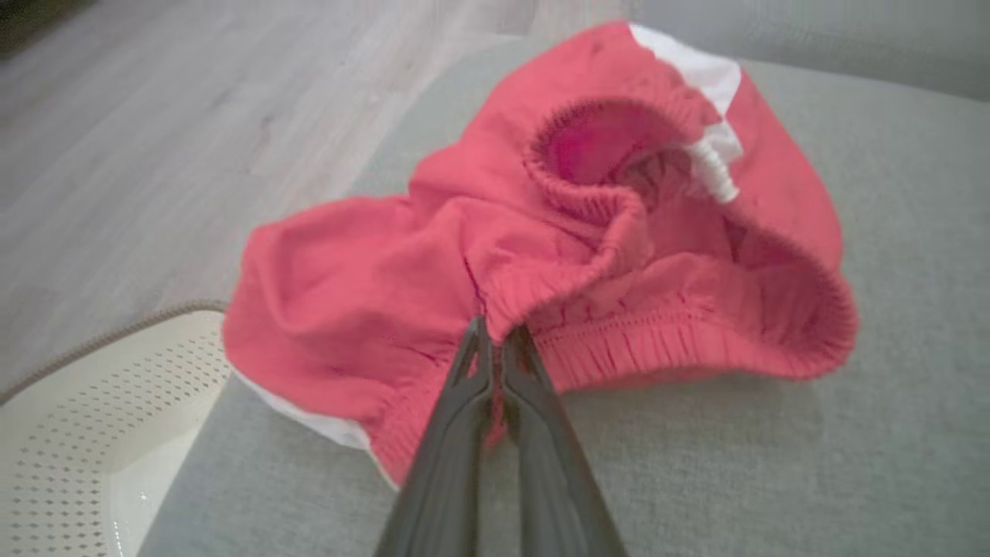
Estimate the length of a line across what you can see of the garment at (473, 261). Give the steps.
Actual size ≈ 22.8 cm
Edge pixels: (224, 325), (814, 174)
Size in the image = √((814 - 224)² + (325 - 174)²) = 609 px
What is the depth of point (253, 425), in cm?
13.9
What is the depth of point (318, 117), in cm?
80.7
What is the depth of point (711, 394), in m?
0.122
